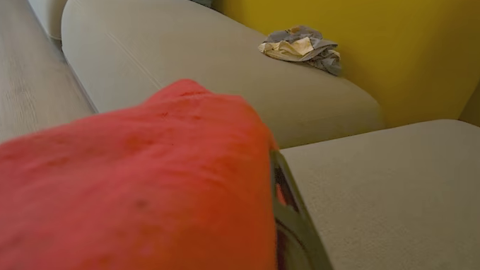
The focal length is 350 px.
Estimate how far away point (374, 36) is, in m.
0.885
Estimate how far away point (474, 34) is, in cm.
81.3
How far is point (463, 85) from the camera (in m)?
0.894
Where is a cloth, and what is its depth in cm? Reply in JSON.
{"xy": [296, 44], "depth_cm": 86.9}
